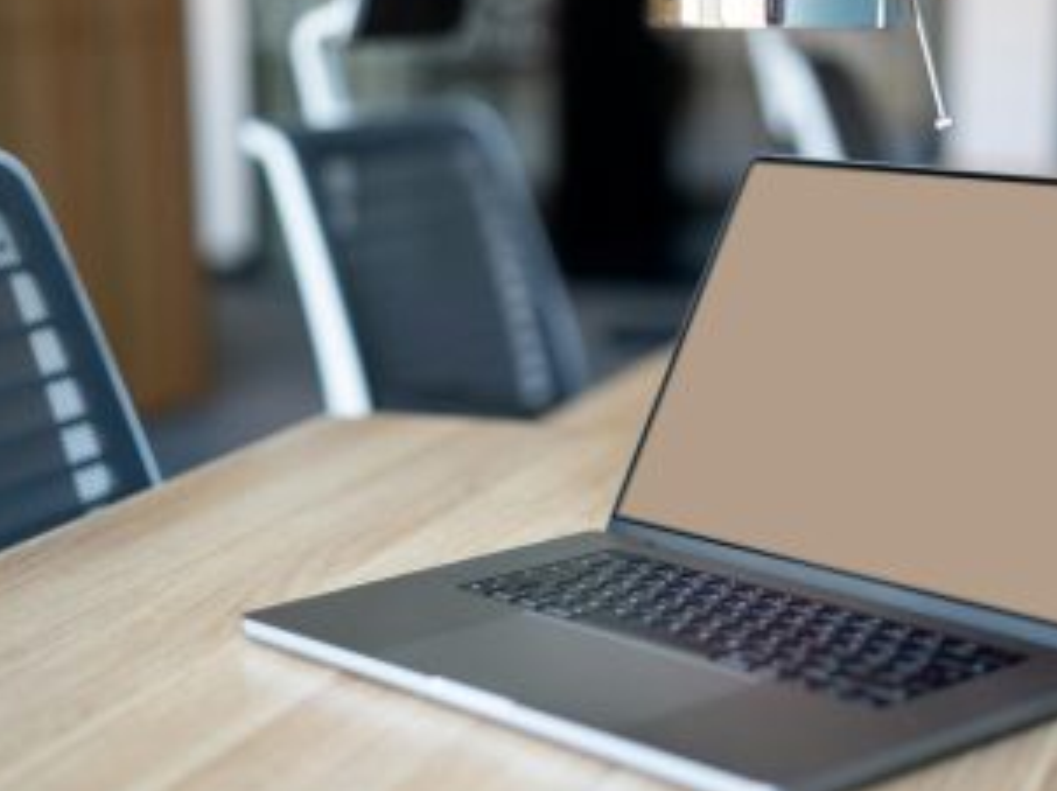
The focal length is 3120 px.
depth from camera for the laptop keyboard Estimated at 1.58 metres.
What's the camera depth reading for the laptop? Somewhere near 1.69 metres.
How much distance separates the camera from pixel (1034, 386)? Close to 1.65 metres.
